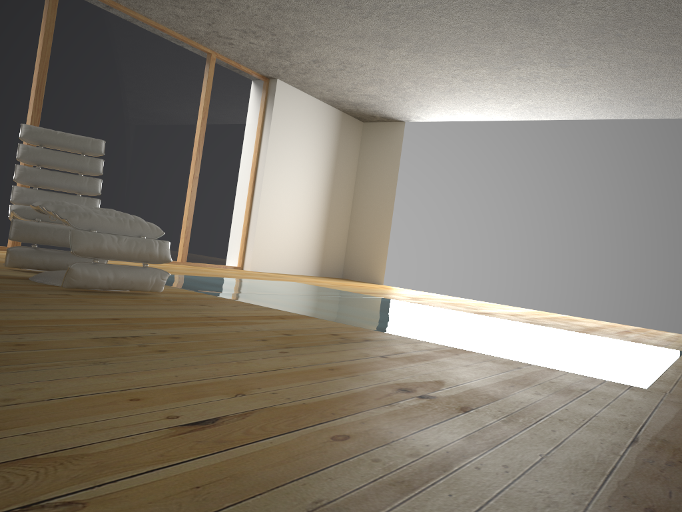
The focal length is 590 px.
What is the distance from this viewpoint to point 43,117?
17.0 feet

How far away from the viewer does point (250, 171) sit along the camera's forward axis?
744 cm

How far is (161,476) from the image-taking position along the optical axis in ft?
2.82

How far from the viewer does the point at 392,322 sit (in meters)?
3.52

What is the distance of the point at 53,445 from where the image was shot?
92 centimetres

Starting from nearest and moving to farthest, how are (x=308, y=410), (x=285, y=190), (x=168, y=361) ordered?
(x=308, y=410)
(x=168, y=361)
(x=285, y=190)

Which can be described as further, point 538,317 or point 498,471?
point 538,317

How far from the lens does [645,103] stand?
254 inches

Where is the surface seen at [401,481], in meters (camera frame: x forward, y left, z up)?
(0.97, -0.10, -0.40)

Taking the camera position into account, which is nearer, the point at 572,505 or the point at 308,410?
the point at 572,505

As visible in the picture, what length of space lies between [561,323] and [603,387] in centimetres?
353

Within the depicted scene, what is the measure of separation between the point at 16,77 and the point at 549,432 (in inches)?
202

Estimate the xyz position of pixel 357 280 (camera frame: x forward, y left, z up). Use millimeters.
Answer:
(8974, -258, -639)

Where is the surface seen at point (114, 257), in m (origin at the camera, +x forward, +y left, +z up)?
(3.01, 1.16, -0.10)

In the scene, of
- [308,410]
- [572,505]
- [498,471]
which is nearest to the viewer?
[572,505]

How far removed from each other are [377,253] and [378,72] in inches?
119

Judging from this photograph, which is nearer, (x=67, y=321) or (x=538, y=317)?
(x=67, y=321)

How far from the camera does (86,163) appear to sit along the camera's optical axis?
429cm

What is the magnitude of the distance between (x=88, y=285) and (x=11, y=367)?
5.38ft

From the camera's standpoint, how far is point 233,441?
1.06 metres

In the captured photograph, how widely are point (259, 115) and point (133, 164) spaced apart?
1988 millimetres

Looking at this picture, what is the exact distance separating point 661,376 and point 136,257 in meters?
2.64

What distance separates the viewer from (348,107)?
330 inches
